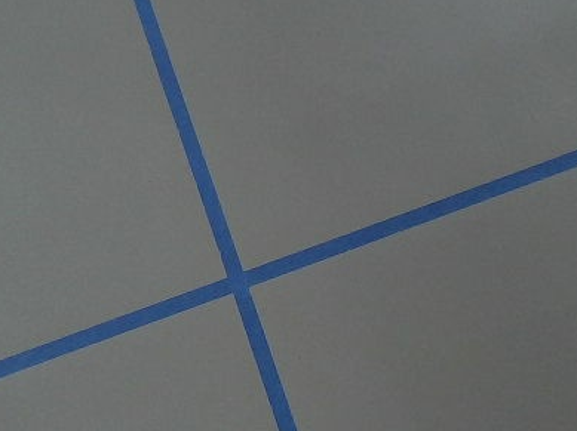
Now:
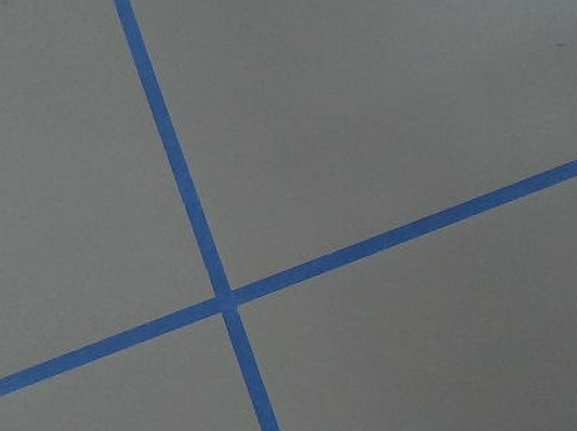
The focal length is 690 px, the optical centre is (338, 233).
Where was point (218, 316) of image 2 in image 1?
[230, 296]
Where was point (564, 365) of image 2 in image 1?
out of view
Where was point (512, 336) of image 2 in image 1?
[527, 321]
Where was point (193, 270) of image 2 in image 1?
[205, 250]
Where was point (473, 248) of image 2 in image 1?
[489, 231]
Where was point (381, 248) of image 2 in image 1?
[396, 230]
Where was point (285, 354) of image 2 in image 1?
[297, 336]
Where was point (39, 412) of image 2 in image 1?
[49, 391]
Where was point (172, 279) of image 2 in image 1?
[184, 259]
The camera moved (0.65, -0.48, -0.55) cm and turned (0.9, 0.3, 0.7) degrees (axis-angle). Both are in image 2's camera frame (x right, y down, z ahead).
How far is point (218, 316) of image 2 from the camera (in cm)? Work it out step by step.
Same point in image 1: (230, 296)
Lens distortion: small
Corrected for the turn = (230, 296) rotated by (-0.9, -0.3, -0.7) degrees = (227, 308)
Shift in x = 227 - 218 = 9 px, too small to triangulate
Depth ~ 41.7 cm
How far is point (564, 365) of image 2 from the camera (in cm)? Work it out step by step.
Same point in image 1: out of view, so can't triangulate
Depth ~ 40.9 cm
